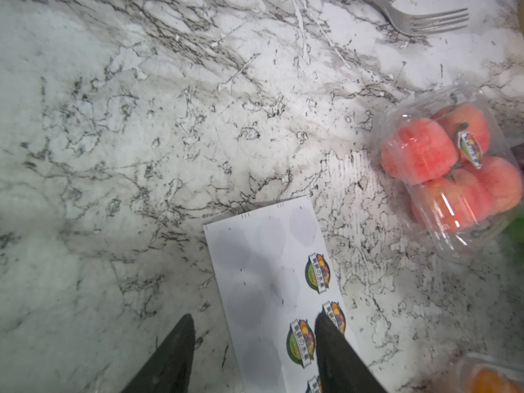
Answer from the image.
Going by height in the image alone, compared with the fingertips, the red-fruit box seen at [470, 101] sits higher.
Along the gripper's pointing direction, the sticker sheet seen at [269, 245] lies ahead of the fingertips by 44 mm.
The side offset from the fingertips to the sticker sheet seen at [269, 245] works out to 11 mm right.
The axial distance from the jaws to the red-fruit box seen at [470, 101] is 106 mm.
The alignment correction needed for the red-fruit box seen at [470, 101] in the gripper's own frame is 156 mm right and 77 mm up.
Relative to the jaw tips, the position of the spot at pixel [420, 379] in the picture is lower.
